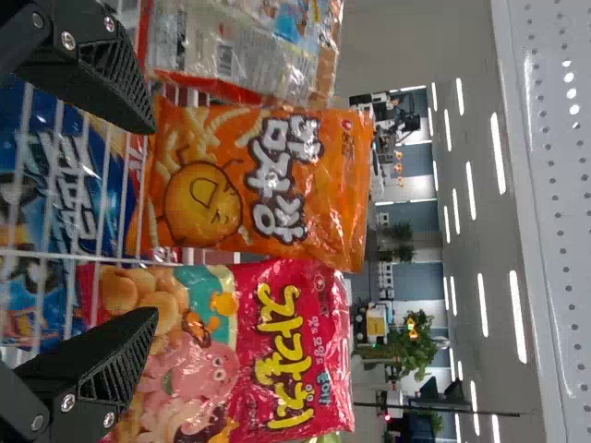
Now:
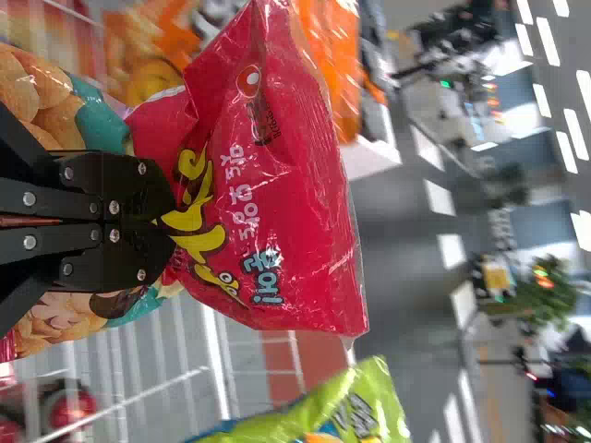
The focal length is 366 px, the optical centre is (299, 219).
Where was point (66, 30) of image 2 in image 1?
hidden
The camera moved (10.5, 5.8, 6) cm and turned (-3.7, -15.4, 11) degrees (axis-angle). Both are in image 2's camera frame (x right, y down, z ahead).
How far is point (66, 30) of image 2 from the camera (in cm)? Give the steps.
In image 1: hidden, so can't triangulate
Depth by eye ~ 30.5 cm
